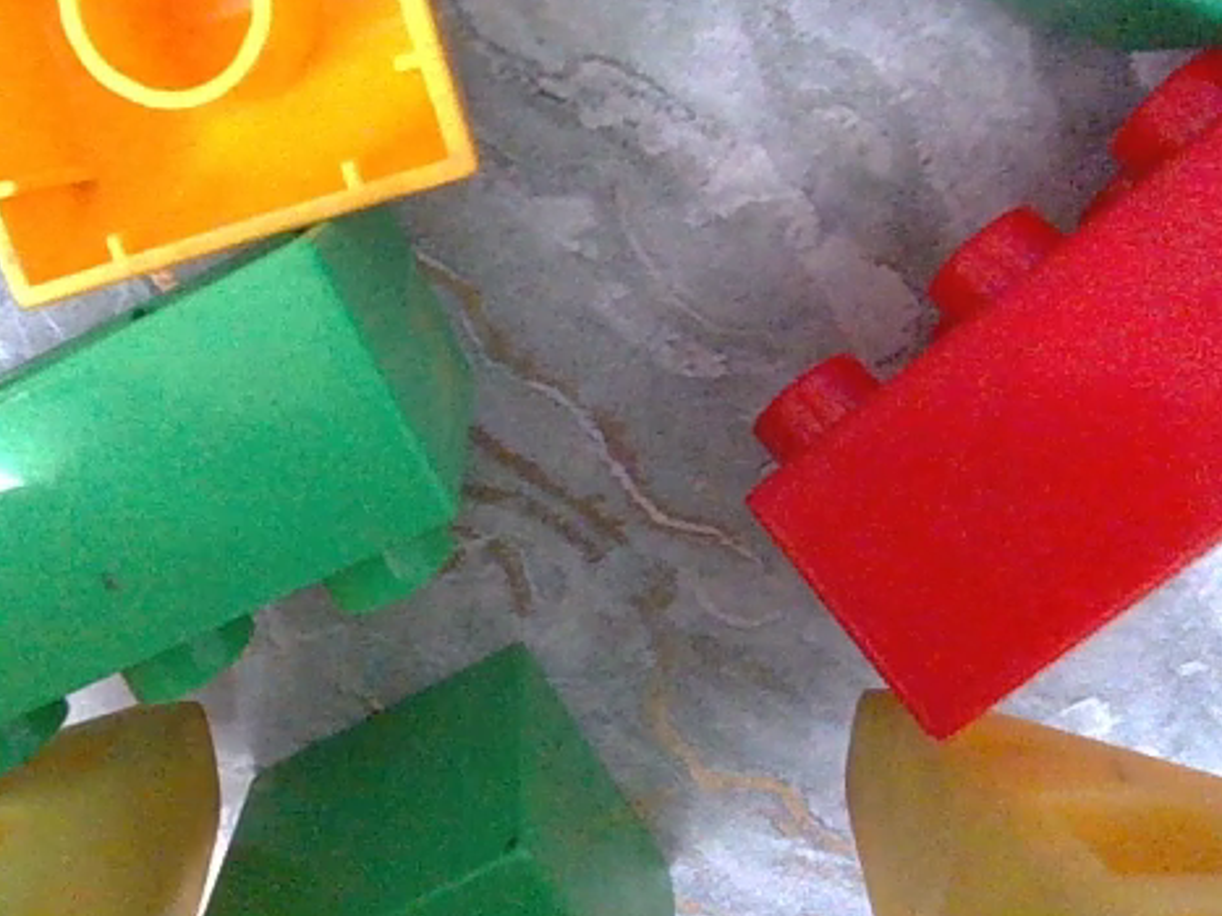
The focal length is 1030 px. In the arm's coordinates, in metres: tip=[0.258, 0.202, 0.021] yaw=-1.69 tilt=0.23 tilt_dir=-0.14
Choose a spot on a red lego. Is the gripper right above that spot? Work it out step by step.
Red lego: at (1134, 378)
Where the gripper would land: (535, 746)
Error right in the image ~ 0.037 m
Error up in the image ~ 0.040 m
Image right, in the arm's axes = (cos(yaw), sin(yaw)) = (cos(-1.69), sin(-1.69)) = (-0.119, -0.993)
Image up, in the arm's axes = (-sin(yaw), cos(yaw)) = (0.993, -0.119)
Move = error right * image right + error up * image up = 0.037 * (-0.119, -0.993) + 0.040 * (0.993, -0.119) = (0.035, -0.042) m
Target = tip + move = (0.258, 0.202) + (0.035, -0.042) = (0.293, 0.160) m
Length of the move = sqrt(0.035**2 + (-0.042)**2) = 0.055 m
Lined up (within 0.02 m)? 0.055 >= 0.02, so no
